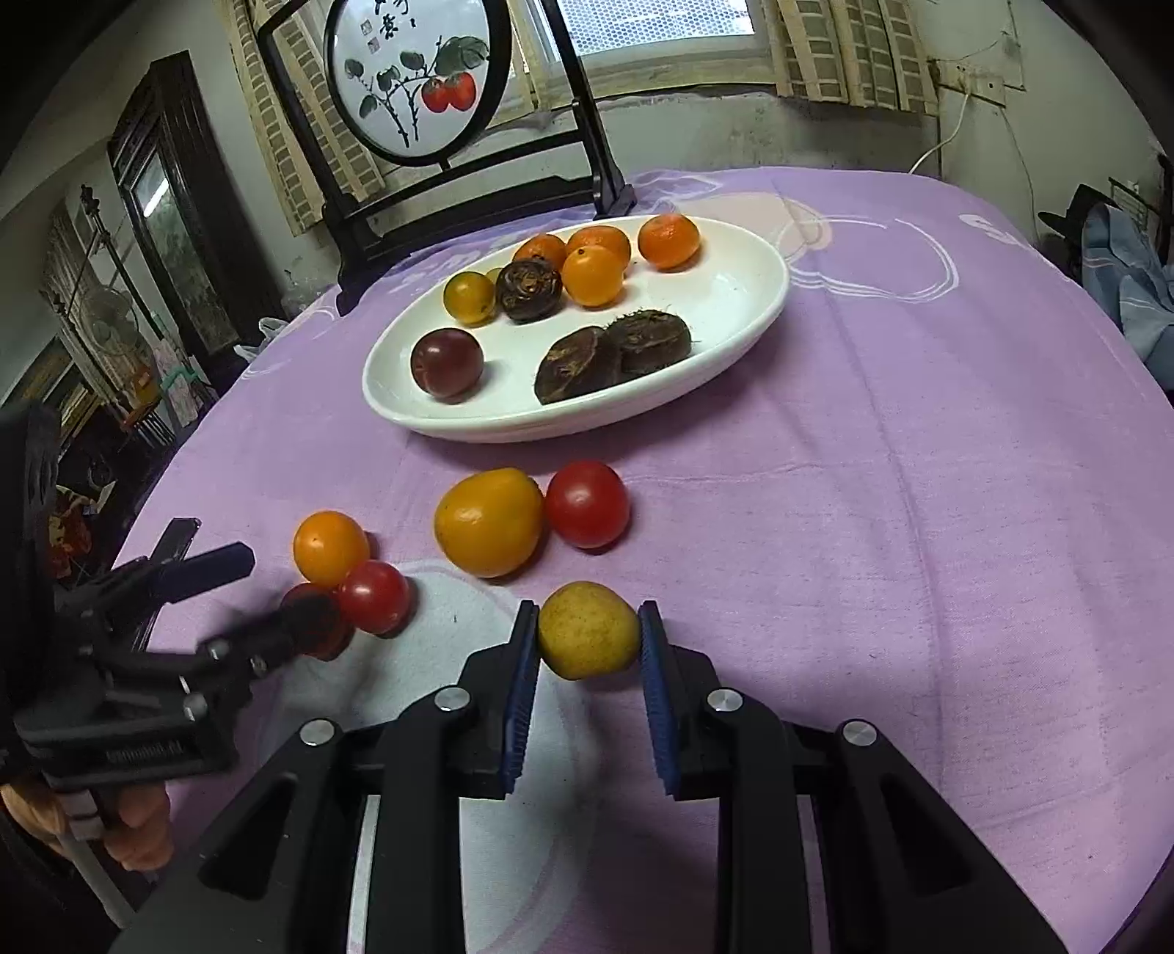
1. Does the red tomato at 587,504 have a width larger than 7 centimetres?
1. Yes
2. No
2
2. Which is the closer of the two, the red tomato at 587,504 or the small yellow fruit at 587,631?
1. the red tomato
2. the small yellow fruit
2
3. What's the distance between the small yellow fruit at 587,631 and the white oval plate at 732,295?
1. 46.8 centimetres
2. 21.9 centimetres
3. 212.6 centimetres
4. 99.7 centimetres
2
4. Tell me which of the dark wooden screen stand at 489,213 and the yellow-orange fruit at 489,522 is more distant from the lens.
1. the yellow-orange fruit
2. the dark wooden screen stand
2
